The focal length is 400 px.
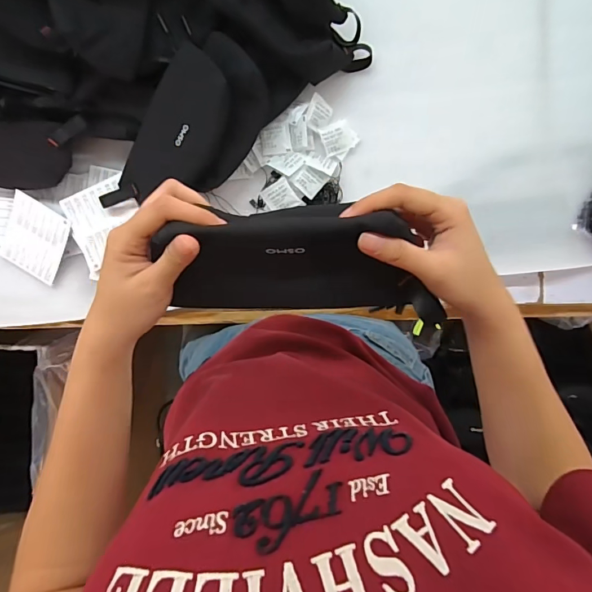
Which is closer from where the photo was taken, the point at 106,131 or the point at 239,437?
the point at 239,437

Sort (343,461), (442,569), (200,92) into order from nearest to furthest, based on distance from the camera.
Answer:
(442,569), (343,461), (200,92)

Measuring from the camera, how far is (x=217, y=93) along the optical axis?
0.44m

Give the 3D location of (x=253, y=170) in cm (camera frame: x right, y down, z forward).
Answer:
(-5.6, -17.2, 53.3)

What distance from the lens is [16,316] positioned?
0.58 meters

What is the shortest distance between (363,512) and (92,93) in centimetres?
51.3

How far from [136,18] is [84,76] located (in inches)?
3.52

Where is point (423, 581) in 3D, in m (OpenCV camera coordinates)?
(0.057, 0.125, 0.191)

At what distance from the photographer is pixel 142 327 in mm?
287

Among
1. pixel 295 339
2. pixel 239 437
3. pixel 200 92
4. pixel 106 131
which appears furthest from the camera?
pixel 106 131

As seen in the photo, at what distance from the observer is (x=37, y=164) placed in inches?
19.51

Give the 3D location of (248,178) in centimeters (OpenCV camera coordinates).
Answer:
(-6.4, -16.2, 53.8)

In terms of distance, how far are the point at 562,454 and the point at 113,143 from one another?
0.61 meters

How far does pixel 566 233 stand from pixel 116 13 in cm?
60.6

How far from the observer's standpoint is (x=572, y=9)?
49.3 centimetres

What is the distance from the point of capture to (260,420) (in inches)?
11.52

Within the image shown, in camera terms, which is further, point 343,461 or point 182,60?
point 182,60

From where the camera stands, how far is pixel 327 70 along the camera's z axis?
0.48 metres

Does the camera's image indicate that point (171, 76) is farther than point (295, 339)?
Yes

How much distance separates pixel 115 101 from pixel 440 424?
508mm

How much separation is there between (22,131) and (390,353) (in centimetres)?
50.3

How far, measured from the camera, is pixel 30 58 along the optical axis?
16.67 inches

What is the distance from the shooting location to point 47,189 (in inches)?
21.31
